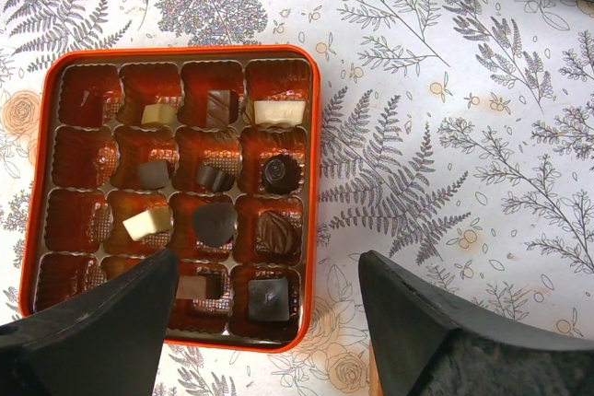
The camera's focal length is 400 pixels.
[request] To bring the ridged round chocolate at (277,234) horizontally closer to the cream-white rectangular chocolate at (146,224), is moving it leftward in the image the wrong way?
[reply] no
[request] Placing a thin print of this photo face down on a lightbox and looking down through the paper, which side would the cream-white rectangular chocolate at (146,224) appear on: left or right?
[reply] right
